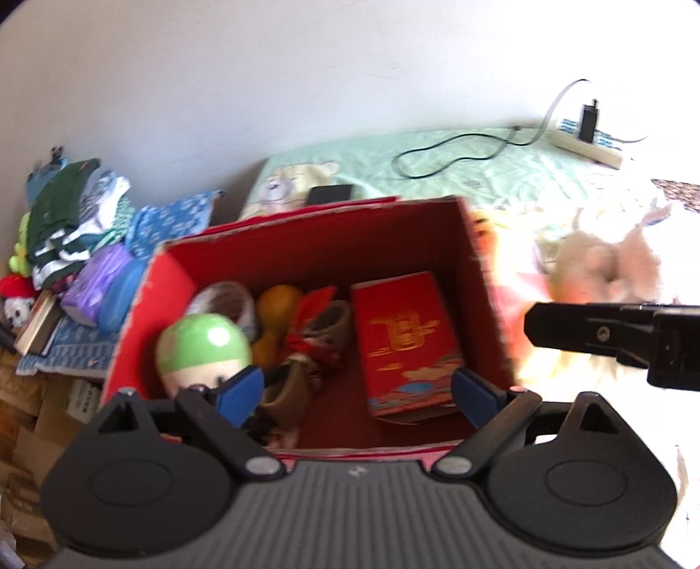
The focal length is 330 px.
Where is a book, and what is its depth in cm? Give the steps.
Pixel: (409, 348)
Opposite edges: (361, 356), (457, 340)
Size in pixels = sqrt((457 - 361)^2 + (356 - 340)^2) = 97 px
Real size ≈ 8.2 cm
Distance from the camera = focal length * real size / size in pixels = 330 * 8.2 / 97 = 27.9 cm
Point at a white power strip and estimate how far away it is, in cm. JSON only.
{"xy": [601, 151], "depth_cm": 44.1}
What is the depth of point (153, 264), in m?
0.267
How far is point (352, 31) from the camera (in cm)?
43.4
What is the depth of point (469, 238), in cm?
22.2
